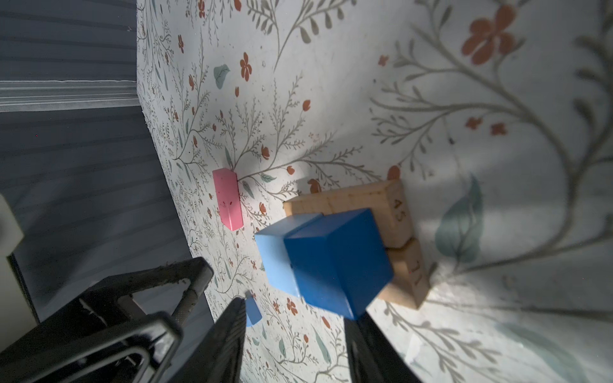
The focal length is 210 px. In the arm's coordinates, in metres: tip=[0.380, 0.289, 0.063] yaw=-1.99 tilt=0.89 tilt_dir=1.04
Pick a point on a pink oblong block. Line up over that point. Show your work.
Pink oblong block: at (224, 177)
Going straight down, the gripper lands at: (303, 302)
Offset right in the picture ≈ -0.154 m
Offset up in the picture ≈ 0.008 m
Picture right, in the arm's axes = (cos(yaw), sin(yaw)) = (cos(-1.99), sin(-1.99)) = (-0.407, -0.913)
Picture up, in the arm's axes = (-sin(yaw), cos(yaw)) = (0.913, -0.407)
Move = offset right · picture right + offset up · picture up = -0.154 · (-0.407, -0.913) + 0.008 · (0.913, -0.407) = (0.070, 0.137) m
New position = tip + move = (0.380, 0.289) + (0.070, 0.137) = (0.450, 0.426) m
Length of the move = √(0.070² + 0.137²) = 0.154 m
Lined up before moving (within 0.02 m)? 0.154 ≥ 0.02, so no
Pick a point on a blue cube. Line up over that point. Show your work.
Blue cube: at (343, 272)
Going straight down, the gripper lands at: (303, 302)
Offset right in the picture ≈ 0.018 m
Offset up in the picture ≈ 0.027 m
Picture right, in the arm's axes = (cos(yaw), sin(yaw)) = (cos(-1.99), sin(-1.99)) = (-0.407, -0.913)
Picture up, in the arm's axes = (-sin(yaw), cos(yaw)) = (0.913, -0.407)
Move = offset right · picture right + offset up · picture up = 0.018 · (-0.407, -0.913) + 0.027 · (0.913, -0.407) = (0.017, -0.027) m
New position = tip + move = (0.380, 0.289) + (0.017, -0.027) = (0.397, 0.262) m
Length of the move = √(0.017² + (-0.027)²) = 0.032 m
Lined up before moving (within 0.02 m)? 0.032 ≥ 0.02, so no
